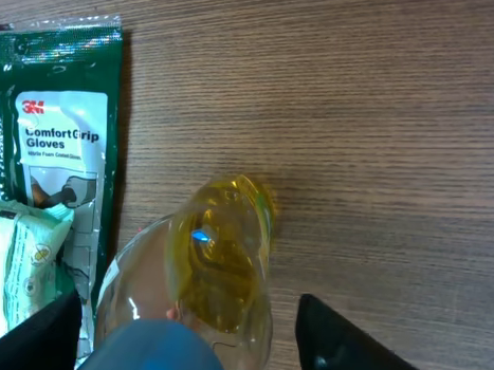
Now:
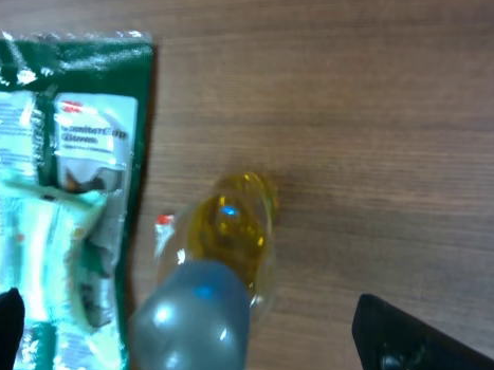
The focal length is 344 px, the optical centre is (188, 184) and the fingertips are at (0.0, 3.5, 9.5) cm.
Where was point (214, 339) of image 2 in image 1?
out of view
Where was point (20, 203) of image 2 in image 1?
out of view
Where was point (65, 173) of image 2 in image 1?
[31, 184]
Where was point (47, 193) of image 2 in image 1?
[6, 209]
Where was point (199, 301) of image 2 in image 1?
out of view
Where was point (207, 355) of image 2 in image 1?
out of view
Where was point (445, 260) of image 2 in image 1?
[487, 274]
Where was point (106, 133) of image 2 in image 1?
[75, 136]
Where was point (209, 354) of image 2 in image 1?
out of view
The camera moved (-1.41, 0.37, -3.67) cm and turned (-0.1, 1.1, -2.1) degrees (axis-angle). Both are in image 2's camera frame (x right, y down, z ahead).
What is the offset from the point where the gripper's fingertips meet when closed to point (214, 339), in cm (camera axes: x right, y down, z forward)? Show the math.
Same point in image 1: out of view, so can't triangulate
Estimated depth ≈ 8.4 cm
Right of the camera = (x − centre x) × depth ÷ focal length = (214 − 188) × 8.4 ÷ 344 = 0.6 cm
Down from the camera = (y − centre y) × depth ÷ focal length = (339 − 184) × 8.4 ÷ 344 = 3.8 cm
Offset = (right, down, depth) − fingertips = (0.6, 3.8, 8.4) − (0.0, 3.5, 9.5) = (0.6, 0.3, -1.1) cm
Between the fingers? yes
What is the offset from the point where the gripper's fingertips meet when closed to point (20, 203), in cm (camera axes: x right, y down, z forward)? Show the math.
Same point in image 1: out of view, so can't triangulate
Estimated depth ≈ 23.1 cm
Right of the camera = (x − centre x) × depth ÷ focal length = (20 − 188) × 23.1 ÷ 344 = -11.3 cm
Down from the camera = (y − centre y) × depth ÷ focal length = (203 − 184) × 23.1 ÷ 344 = 1.3 cm
Offset = (right, down, depth) − fingertips = (-11.3, 1.3, 23.1) − (0.0, 3.5, 9.5) = (-11.3, -2.2, 13.6) cm
Between the fingers? no
